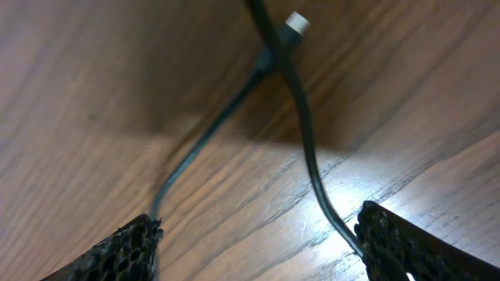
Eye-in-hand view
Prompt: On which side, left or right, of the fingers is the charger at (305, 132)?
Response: right

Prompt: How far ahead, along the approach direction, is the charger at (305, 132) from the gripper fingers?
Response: about 5.2 cm

